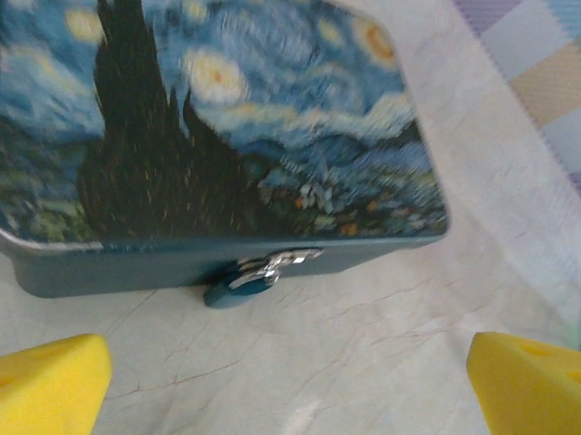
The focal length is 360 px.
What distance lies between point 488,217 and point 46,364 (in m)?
0.367

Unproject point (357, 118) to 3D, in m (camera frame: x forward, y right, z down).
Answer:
(0.158, 0.030, -0.044)

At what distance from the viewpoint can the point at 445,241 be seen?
0.293 m

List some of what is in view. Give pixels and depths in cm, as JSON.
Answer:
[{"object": "tin box", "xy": [228, 118], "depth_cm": 11.9}, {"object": "padlock", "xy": [244, 285], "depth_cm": 15.0}, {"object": "desk", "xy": [364, 344], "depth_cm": 21.0}]

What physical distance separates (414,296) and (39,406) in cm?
22.6

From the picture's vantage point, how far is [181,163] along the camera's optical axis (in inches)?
4.08

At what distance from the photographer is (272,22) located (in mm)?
150

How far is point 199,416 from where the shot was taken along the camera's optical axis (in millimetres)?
150

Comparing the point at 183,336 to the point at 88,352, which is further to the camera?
the point at 183,336

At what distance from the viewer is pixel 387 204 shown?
0.148 metres

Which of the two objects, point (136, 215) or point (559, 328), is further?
point (559, 328)

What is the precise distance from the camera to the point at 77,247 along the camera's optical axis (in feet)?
0.266

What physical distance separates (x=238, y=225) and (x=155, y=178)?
0.027 meters

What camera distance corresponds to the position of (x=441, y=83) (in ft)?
1.309

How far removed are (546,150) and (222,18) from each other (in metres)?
0.542

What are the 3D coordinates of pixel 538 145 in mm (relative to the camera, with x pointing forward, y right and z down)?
(496, 345, -100)

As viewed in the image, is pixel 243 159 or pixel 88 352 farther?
pixel 243 159

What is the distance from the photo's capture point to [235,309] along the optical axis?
0.577ft
